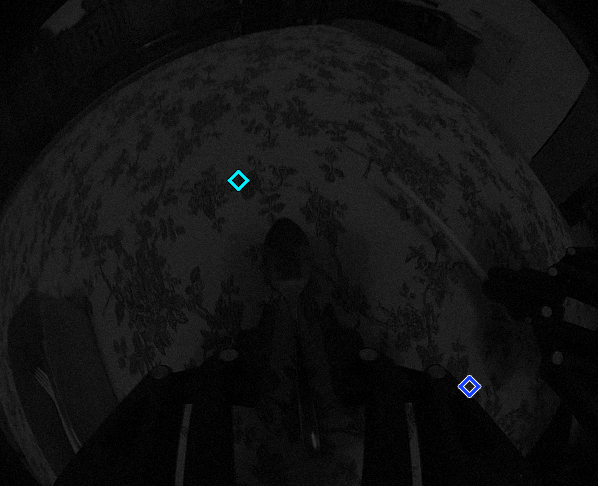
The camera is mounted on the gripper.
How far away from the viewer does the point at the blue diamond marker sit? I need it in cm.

10.8 cm

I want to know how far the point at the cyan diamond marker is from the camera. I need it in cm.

16.3 cm

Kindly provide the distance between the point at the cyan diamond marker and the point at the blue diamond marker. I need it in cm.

22.9 cm

